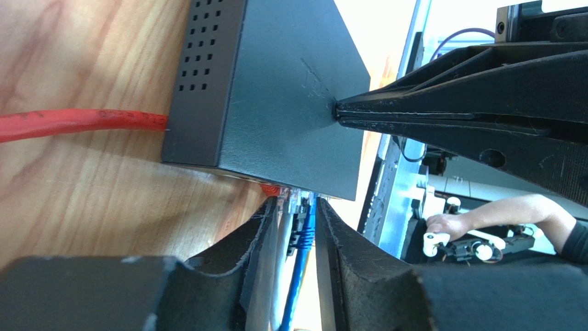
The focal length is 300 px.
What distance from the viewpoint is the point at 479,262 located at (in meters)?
0.91

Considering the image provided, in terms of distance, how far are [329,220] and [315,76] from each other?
71mm

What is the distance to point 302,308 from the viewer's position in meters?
0.26

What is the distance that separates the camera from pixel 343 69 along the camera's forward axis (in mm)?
174

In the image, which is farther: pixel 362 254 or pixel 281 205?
pixel 281 205

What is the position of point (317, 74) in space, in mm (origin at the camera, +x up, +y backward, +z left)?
(45, -144, -9)

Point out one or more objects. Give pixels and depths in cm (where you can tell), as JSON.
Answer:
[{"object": "red cable", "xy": [76, 122]}, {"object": "blue plug", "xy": [305, 231], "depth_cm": 17.4}]

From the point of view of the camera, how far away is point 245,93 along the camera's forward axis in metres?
0.10

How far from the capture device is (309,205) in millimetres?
174

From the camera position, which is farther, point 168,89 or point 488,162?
point 488,162

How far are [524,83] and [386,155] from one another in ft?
1.20

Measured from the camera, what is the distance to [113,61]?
0.290 feet

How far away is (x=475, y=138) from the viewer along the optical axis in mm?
126

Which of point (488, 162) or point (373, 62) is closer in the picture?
point (488, 162)

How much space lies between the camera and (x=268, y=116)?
0.11 metres

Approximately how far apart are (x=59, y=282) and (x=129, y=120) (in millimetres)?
73

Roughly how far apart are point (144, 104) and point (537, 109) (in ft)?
0.45

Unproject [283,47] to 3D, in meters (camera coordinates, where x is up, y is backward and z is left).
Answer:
(0.047, -0.114, 0.006)
